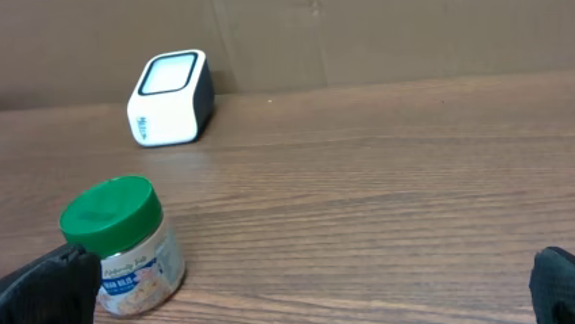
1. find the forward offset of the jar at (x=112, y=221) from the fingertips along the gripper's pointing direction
The fingertips would draw level with the jar at (x=112, y=221) after a forward move of 164 mm.
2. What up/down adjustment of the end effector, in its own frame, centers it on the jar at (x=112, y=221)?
In gripper coordinates, the vertical correction needed to align with the jar at (x=112, y=221) is 122 mm down.
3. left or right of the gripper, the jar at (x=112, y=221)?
To reach the jar at (x=112, y=221), the hand has to go left.
